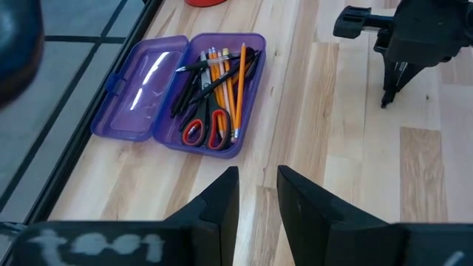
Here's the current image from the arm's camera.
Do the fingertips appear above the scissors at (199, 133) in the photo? No.
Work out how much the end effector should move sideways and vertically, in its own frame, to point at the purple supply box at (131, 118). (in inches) 7.8 inches to the left, 2.4 inches down.
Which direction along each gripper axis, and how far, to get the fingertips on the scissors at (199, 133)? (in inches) 2.7 inches to the left, 2.6 inches down, 9.9 inches forward.
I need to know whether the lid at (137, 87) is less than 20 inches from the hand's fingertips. Yes.
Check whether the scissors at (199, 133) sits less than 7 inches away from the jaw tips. No.
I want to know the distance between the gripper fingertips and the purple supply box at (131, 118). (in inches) Approximately 14.6 inches.
